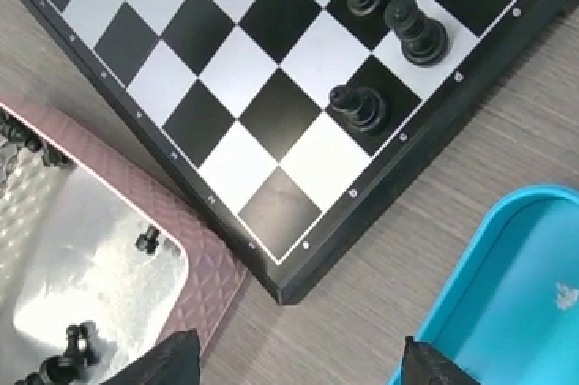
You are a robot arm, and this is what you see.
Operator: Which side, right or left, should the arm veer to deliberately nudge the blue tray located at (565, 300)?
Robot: right
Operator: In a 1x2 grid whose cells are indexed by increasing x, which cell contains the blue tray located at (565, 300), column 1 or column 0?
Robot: column 1
